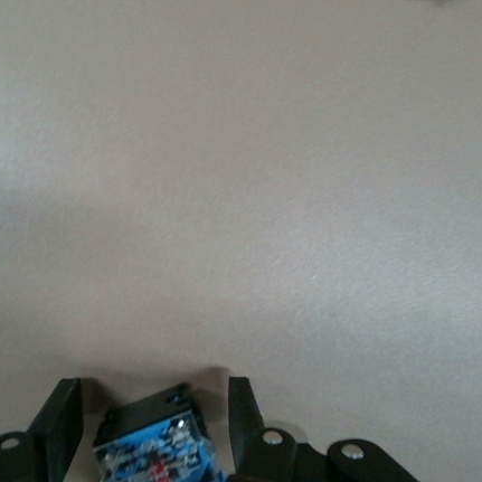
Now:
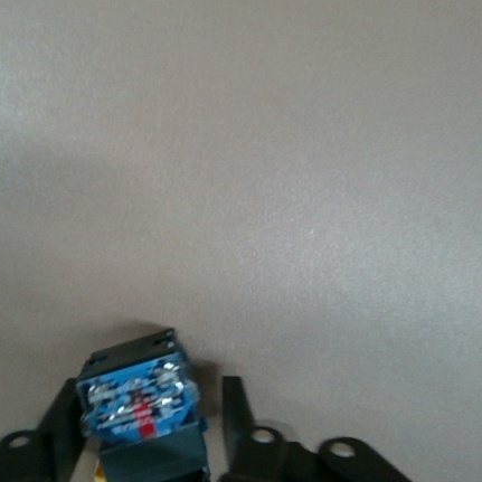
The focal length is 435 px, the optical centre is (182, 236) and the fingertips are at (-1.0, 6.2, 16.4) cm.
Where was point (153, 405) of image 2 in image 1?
[170, 466]
